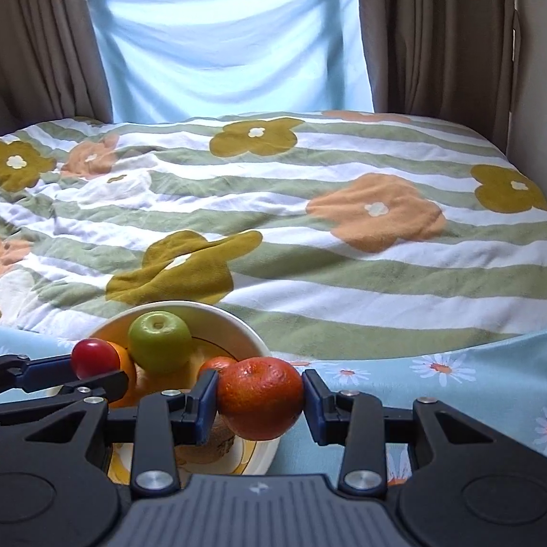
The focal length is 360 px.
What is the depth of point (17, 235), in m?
0.862
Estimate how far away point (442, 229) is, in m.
0.627
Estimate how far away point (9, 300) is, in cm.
66.7
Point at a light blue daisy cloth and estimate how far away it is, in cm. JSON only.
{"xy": [526, 386], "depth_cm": 23.6}
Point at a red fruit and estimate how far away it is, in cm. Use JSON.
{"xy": [258, 399], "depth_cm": 11.6}
